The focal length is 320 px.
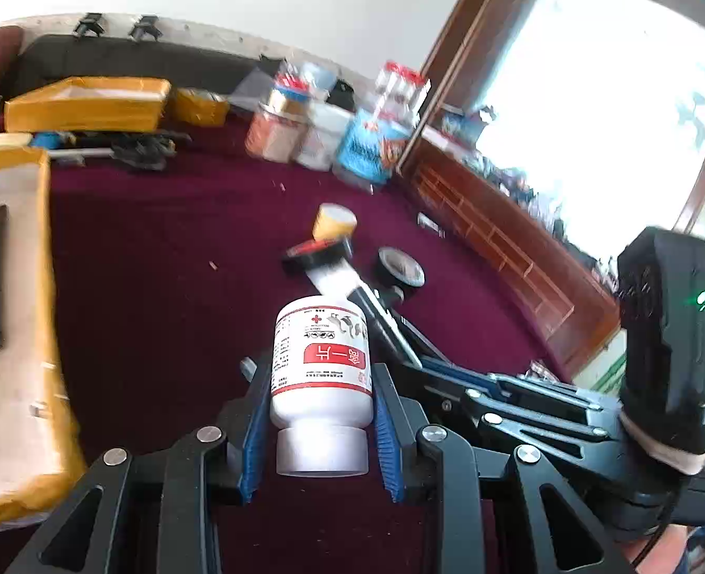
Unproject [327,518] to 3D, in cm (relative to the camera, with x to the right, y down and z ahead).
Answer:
(-1.0, 11.7, 13.3)

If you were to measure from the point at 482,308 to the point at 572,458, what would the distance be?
364 mm

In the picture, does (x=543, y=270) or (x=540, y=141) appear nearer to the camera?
(x=543, y=270)

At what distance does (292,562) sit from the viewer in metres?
0.11

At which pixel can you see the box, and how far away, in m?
(46, 239), 0.113 m

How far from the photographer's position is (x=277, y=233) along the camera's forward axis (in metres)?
0.32

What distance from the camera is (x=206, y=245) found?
25.0 centimetres

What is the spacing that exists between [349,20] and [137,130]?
5.486ft

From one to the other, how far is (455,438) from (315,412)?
41 millimetres

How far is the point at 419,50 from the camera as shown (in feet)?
5.18

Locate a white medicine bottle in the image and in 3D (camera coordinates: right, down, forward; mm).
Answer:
[321, 359], at (-9, 22, 97)

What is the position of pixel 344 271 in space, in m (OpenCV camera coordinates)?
(-0.006, -0.013, 0.258)

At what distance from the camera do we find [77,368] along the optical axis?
12.0 cm

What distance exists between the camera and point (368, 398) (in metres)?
0.10

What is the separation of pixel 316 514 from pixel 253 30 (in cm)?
184.4

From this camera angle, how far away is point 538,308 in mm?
938

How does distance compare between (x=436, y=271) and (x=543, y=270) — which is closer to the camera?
(x=436, y=271)

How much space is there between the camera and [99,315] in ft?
0.49
